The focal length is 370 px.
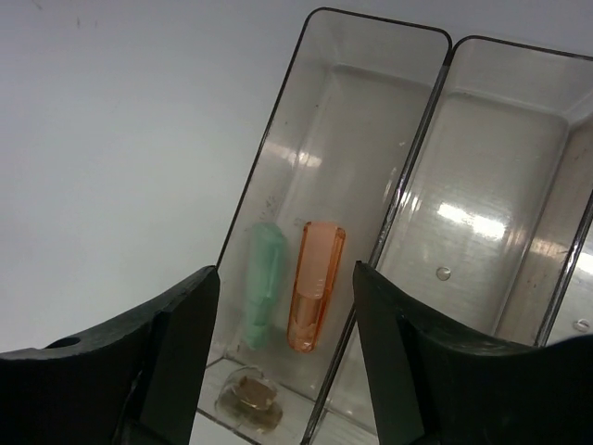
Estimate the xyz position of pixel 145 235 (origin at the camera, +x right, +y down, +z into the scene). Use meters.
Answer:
(-0.117, 0.007, 0.279)

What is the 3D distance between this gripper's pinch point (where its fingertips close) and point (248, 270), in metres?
0.098

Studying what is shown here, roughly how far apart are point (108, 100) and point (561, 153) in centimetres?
32.7

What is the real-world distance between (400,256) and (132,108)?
0.235 metres

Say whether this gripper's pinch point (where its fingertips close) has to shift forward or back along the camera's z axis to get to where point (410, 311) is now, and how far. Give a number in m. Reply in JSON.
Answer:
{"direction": "back", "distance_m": 0.055}

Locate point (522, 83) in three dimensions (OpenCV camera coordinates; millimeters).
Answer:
(118, -75, 191)

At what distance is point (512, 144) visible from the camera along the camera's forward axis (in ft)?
0.714

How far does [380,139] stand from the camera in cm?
23.9

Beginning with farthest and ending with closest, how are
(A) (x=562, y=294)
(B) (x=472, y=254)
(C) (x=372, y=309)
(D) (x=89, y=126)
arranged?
(D) (x=89, y=126)
(B) (x=472, y=254)
(A) (x=562, y=294)
(C) (x=372, y=309)

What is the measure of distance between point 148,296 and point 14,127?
20.4 cm

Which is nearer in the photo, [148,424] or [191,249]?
[148,424]

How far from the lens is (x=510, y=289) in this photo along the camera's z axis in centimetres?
21.3

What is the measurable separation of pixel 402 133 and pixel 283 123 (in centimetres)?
7.8

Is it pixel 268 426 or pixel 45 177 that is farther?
pixel 45 177

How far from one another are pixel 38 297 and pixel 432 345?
0.336 meters

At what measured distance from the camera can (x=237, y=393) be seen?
0.211 meters

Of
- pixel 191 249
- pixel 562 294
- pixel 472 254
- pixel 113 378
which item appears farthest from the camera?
pixel 191 249

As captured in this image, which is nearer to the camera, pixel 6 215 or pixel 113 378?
pixel 113 378

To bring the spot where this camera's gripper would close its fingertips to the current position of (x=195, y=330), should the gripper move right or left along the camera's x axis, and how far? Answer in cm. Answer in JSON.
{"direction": "left", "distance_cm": 2.7}

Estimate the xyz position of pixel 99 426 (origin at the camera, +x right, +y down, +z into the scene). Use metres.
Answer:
(-0.035, 0.036, 0.064)

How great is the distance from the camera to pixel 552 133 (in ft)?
0.698

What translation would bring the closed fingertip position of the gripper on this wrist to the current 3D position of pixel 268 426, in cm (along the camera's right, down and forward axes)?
(-1.1, 9.0, 4.9)

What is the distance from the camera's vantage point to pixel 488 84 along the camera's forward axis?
20.3cm

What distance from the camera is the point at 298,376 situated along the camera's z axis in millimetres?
239

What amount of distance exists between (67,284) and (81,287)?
0.014 m

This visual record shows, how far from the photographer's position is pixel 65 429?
5.7 centimetres

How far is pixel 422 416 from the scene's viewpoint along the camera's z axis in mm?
67
